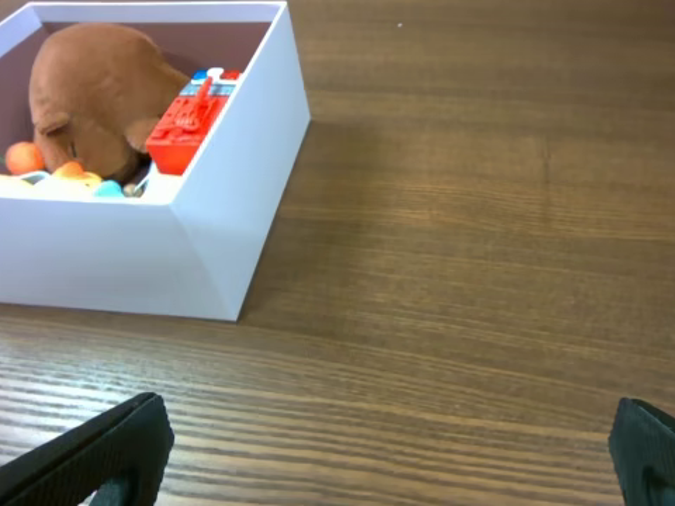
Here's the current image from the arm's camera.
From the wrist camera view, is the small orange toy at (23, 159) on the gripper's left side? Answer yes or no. yes
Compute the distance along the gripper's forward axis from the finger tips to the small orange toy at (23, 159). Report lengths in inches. That'd be 7.9 in.
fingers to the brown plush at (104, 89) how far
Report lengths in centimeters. I'd put it at 27.9 cm.
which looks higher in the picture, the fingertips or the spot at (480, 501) The fingertips are higher in the picture.
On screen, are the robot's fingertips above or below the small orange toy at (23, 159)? The robot's fingertips appear below the small orange toy at (23, 159) in the image.
